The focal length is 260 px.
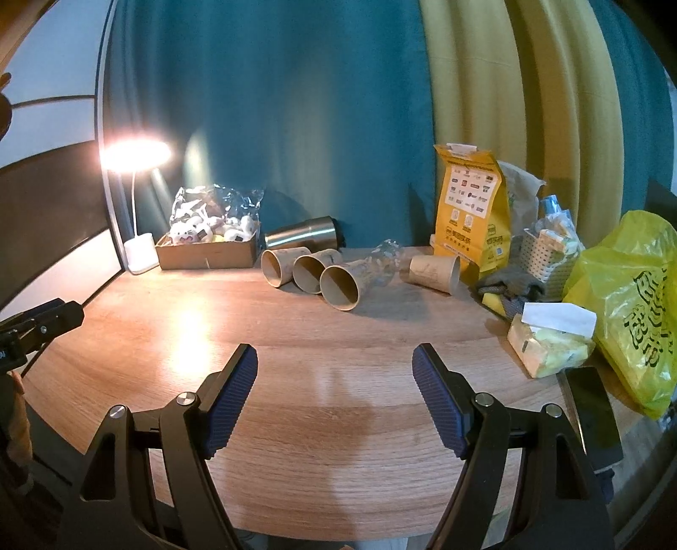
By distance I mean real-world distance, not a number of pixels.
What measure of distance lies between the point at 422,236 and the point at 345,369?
0.46 metres

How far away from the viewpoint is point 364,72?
1.468 ft

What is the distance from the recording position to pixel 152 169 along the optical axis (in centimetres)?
49.7

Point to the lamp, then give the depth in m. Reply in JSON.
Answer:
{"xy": [138, 254], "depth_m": 0.547}

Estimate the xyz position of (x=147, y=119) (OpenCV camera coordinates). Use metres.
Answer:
(-0.474, -0.397, 0.436)

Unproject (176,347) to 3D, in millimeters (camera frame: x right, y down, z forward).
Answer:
(-242, 105, 333)

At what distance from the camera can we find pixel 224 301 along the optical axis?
0.45 metres

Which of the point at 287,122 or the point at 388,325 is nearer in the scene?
the point at 388,325

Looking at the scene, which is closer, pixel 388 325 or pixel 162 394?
pixel 162 394

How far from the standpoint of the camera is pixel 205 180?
561 millimetres

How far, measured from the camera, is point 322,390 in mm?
285

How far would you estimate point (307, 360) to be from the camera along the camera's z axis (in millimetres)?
328

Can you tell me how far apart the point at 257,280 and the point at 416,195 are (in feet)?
1.40

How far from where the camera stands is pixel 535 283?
0.31 metres

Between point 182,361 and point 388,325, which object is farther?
point 388,325

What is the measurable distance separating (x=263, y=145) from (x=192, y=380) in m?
0.51

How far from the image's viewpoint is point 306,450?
0.22m

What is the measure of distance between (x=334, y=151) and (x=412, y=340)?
1.437 feet

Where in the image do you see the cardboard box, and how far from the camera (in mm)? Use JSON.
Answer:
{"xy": [207, 252], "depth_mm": 536}
